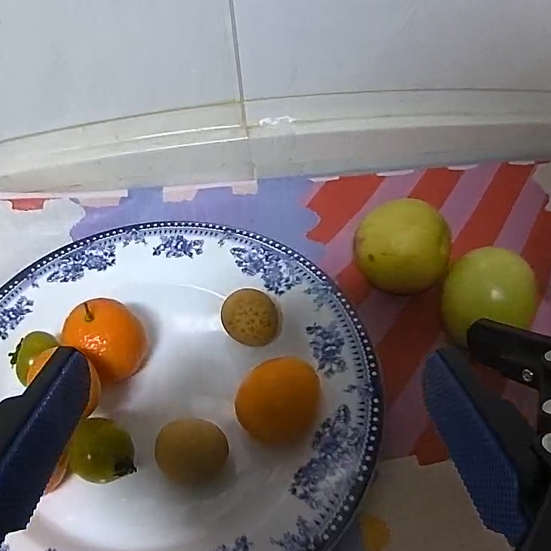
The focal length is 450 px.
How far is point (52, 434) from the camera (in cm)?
8.5
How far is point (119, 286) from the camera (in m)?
0.242
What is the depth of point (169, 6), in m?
0.235
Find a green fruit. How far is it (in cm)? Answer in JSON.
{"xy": [404, 238], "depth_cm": 20.3}
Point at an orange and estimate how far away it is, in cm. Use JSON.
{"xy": [279, 396], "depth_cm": 16.1}
